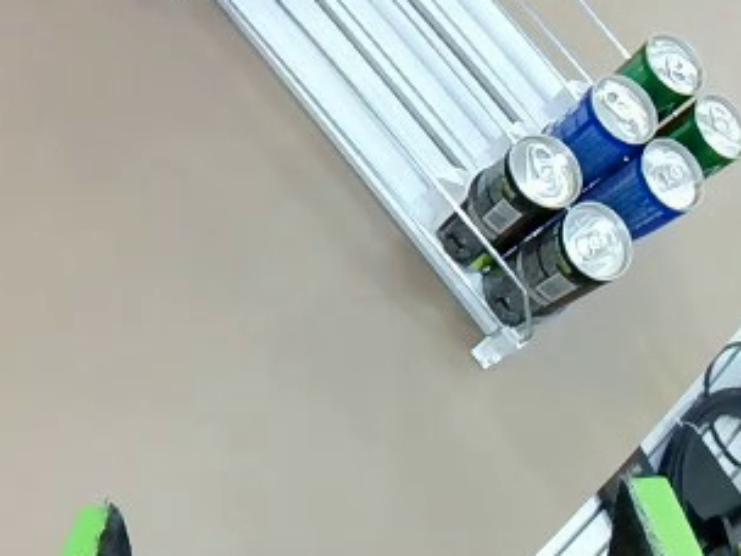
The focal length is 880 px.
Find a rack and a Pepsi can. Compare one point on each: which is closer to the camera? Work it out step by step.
Rack: pixel (413, 49), depth ≈ 69.0 cm
Pepsi can: pixel (656, 188), depth ≈ 54.1 cm
Depths: 54.1 < 69.0
Closer: Pepsi can
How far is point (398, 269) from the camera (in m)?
0.628
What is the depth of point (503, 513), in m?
0.591
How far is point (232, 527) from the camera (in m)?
0.538
